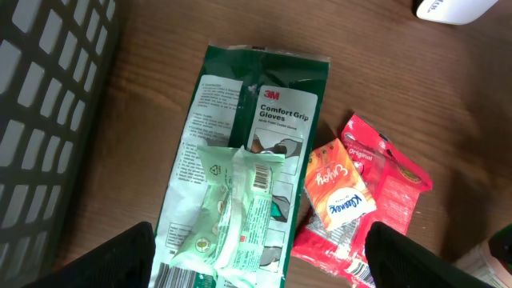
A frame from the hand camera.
- Judged from the camera's view, is the sentence 'the white barcode scanner is not on the gripper's left' true or false?
- true
- Which way does the light green packet at (221,250) slide in the picture if it's pulled toward the white barcode scanner, left or right?
- right
